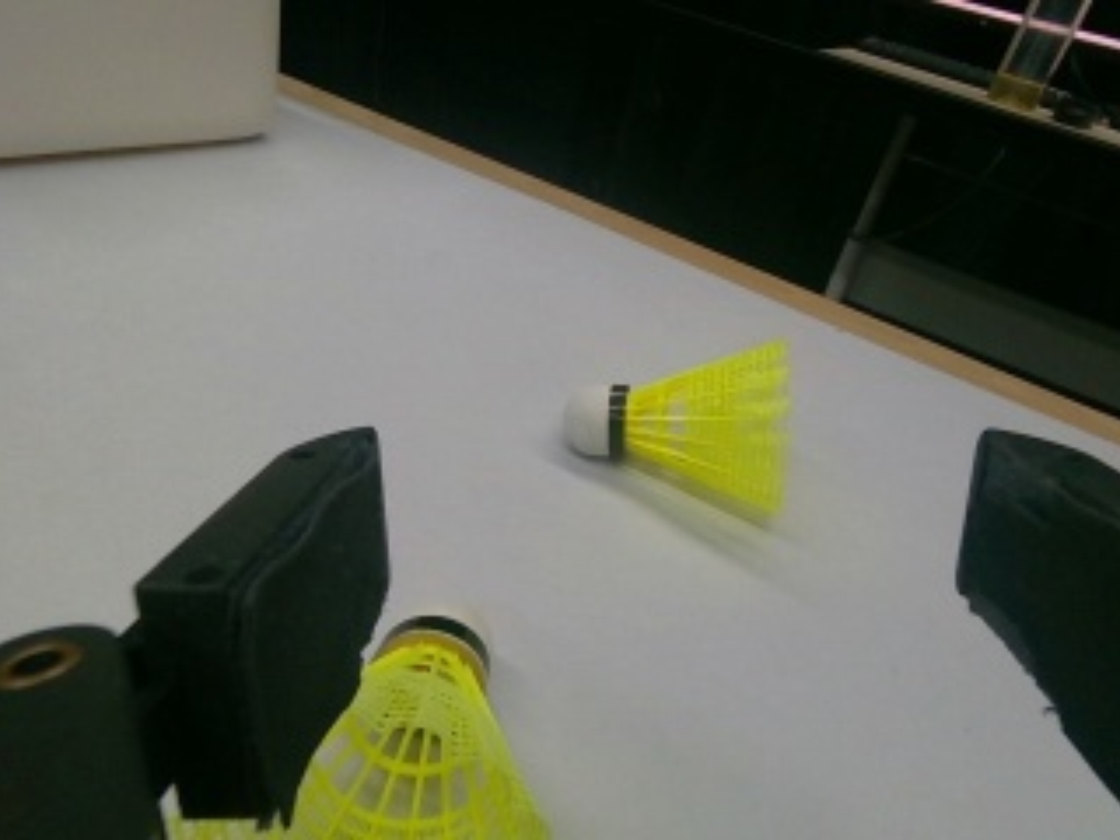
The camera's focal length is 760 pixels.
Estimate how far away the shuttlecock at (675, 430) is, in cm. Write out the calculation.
Actual size ≈ 7.8 cm
Edges: (565, 430), (782, 430)
Size in pixels = 782 - 565 = 217 px
Depth = focal length * actual size / size in pixels = 760 * 7.8 / 217 = 27.3 cm
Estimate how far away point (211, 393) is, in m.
0.27
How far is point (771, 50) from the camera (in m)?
1.16
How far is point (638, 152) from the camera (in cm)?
161.6
